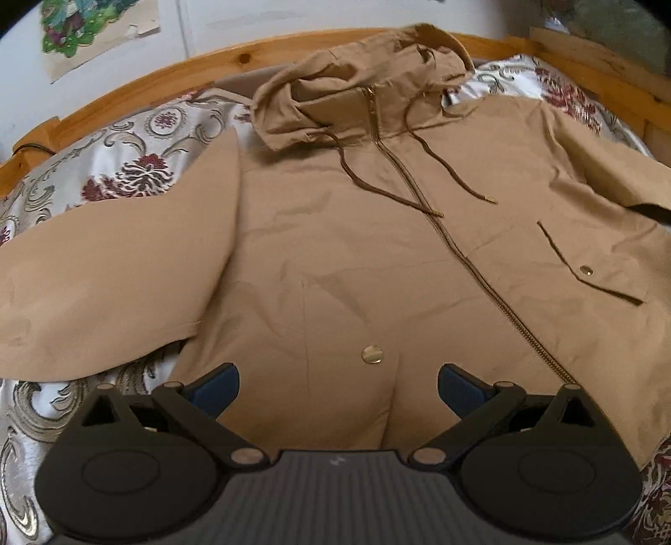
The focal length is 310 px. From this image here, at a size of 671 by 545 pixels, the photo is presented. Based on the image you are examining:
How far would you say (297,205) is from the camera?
328mm

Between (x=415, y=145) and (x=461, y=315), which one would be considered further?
(x=415, y=145)

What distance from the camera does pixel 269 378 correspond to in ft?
0.648

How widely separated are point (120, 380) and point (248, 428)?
11.4 cm

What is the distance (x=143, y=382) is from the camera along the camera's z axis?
19.9 cm

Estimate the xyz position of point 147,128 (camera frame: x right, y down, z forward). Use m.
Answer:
(-0.271, -0.229, 0.332)

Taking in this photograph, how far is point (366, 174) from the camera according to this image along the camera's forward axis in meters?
0.351

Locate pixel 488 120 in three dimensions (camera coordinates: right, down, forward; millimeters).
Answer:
(226, -259, 381)

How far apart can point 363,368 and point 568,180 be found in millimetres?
371

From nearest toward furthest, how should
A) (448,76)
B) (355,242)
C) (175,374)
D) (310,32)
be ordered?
(175,374) → (355,242) → (448,76) → (310,32)

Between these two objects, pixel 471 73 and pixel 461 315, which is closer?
pixel 461 315

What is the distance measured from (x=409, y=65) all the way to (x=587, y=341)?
367 millimetres

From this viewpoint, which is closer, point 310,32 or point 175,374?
point 175,374

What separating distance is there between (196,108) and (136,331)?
0.370m

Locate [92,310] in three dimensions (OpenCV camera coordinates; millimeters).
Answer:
(-194, 16, 187)

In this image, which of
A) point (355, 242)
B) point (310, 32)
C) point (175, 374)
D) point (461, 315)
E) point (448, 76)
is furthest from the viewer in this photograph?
point (310, 32)

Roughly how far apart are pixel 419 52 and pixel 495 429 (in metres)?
0.444

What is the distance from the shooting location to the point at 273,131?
1.111 ft

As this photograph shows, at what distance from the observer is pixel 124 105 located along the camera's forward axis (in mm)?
362

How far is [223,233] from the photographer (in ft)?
0.814

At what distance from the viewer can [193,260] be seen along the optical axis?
0.232 m

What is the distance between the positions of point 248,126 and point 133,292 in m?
0.325

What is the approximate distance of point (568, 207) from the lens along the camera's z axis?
1.015ft
